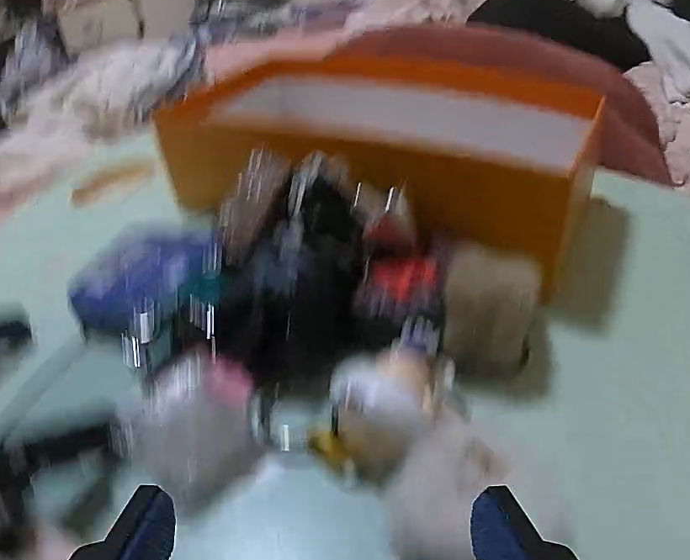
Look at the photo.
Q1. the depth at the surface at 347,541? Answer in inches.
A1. About 5.7in.

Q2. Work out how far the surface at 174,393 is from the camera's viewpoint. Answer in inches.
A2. About 6.4in from the camera.

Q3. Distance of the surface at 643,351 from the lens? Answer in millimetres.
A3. Maybe 198mm.

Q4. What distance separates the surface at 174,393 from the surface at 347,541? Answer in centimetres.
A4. I'd say 7.4cm.

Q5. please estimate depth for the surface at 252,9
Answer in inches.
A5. It's roughly 57.9in from the lens.

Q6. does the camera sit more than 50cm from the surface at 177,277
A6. nope

